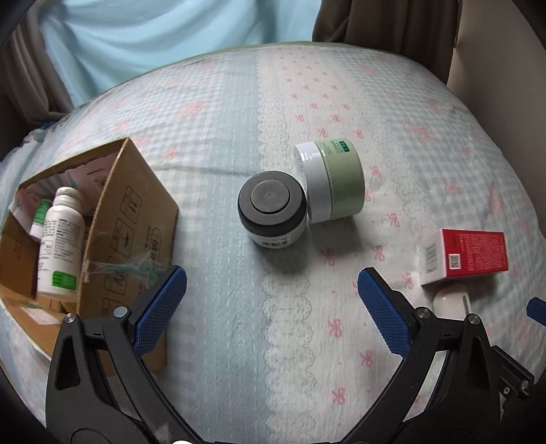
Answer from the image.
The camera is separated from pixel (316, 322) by 143 mm.
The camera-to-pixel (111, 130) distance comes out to 311 mm.
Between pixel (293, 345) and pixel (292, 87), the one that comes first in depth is pixel (293, 345).
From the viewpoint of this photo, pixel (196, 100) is 311 mm away.
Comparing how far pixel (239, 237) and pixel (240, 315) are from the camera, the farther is pixel (239, 237).
